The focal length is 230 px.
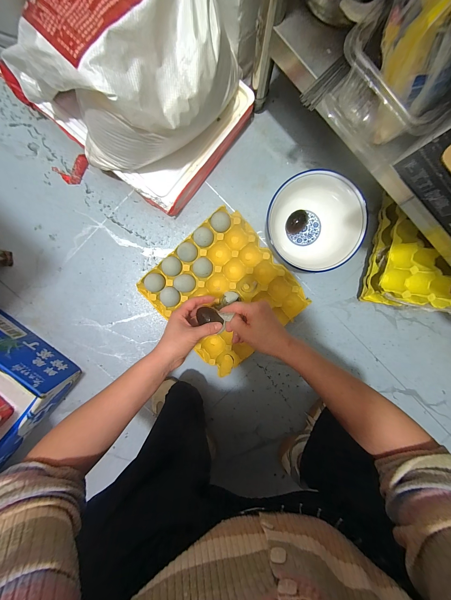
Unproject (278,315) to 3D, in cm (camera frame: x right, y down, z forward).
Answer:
(12.2, 3.5, 53.0)

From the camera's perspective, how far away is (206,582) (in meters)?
0.188

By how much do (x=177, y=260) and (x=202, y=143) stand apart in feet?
0.807

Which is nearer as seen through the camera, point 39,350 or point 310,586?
point 310,586

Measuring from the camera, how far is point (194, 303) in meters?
0.393

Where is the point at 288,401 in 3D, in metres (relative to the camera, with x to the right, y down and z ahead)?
(0.163, 0.261, 0.599)

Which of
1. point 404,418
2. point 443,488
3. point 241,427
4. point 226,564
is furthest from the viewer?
point 241,427

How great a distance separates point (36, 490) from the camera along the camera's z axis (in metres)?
0.226

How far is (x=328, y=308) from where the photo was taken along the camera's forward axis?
57.4 cm

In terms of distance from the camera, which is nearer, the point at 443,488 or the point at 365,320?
the point at 443,488

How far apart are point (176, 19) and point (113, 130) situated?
0.541ft

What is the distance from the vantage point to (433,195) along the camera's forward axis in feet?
1.114

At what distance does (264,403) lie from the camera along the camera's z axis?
59.7cm

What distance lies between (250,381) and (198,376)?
5.25 inches

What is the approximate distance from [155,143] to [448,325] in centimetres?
74.7

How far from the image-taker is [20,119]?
0.508 metres

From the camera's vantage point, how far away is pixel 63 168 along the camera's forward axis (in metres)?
0.523

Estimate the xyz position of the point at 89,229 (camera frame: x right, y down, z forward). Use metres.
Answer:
(-0.316, -0.163, 0.539)

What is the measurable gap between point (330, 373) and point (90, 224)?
57.6cm

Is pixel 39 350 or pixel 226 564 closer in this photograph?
pixel 226 564

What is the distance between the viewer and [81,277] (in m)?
0.550

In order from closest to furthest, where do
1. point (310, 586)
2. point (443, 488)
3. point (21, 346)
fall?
point (310, 586) < point (443, 488) < point (21, 346)

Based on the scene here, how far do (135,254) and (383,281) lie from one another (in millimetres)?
556
